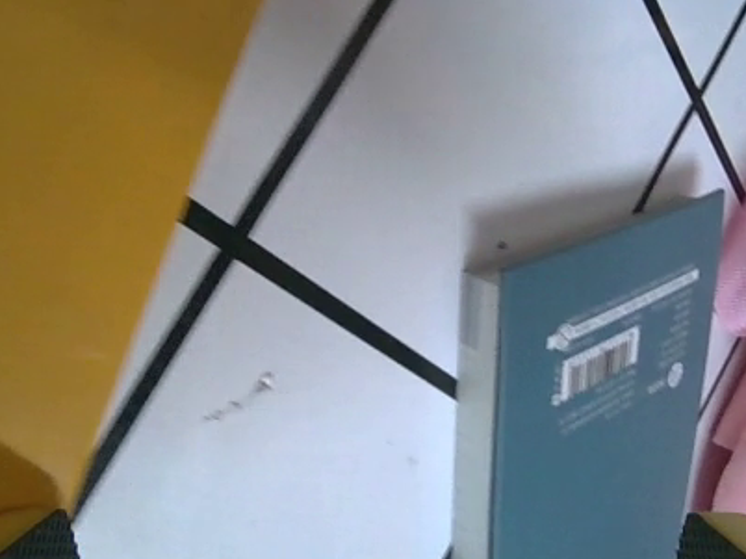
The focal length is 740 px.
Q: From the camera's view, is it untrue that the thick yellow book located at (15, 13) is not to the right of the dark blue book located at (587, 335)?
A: no
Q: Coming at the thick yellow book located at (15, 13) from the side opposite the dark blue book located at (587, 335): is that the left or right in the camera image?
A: left
